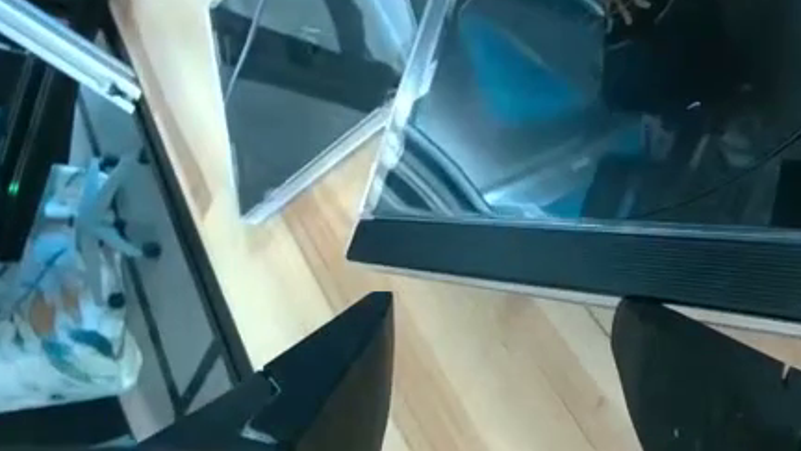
side-to-side offset of the case near (312, 19) from fingertips
left: 0.078 meters
In the approach direction, what's the distance between the fingertips and the case near (312, 19)?
about 0.190 meters
For the tool to point directly at the case near (312, 19), does it move up or down in the camera picture?
up
